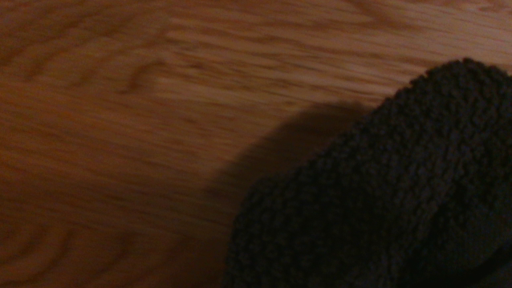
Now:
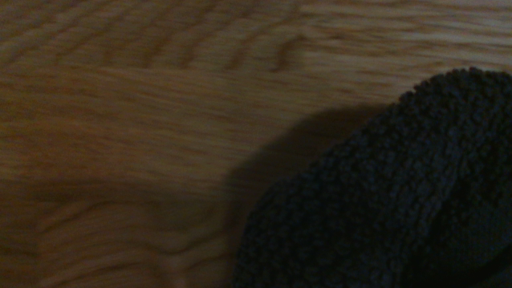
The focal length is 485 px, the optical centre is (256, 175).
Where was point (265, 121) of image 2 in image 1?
[102, 144]
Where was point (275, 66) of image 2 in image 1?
[124, 88]
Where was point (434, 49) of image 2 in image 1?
[293, 89]
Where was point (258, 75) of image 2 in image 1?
[104, 96]
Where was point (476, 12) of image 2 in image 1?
[342, 56]
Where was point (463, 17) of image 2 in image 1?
[328, 60]
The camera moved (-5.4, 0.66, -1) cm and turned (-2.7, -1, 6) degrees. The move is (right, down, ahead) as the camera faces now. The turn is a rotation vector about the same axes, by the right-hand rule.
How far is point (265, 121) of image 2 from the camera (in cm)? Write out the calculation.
Match in image 1: (102, 144)
Lens distortion: small
Without the rotation = (102, 144) rotated by (2.7, 1, -6) degrees = (107, 137)
Parallax in x = 107 - 265 = -158 px
Pixels from centre = 107 - 256 = -149 px
Depth = (focal length * move right - pixels from centre * move ahead) / parallax = (485 * (-5.4) - (-149) * (-1)) / (-158) = (-2619 - 149) / (-158) = -2768 / (-158) = 17.5 cm
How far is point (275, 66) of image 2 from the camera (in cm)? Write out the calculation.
Match in image 1: (124, 88)
Lens distortion: small
Without the rotation = (124, 88) rotated by (2.7, 1, -6) degrees = (122, 79)
Parallax in x = 122 - 275 = -153 px
Pixels from centre = 122 - 256 = -134 px
Depth = (focal length * move right - pixels from centre * move ahead) / parallax = (485 * (-5.4) - (-134) * (-1)) / (-153) = (-2619 - 134) / (-153) = -2753 / (-153) = 18.0 cm
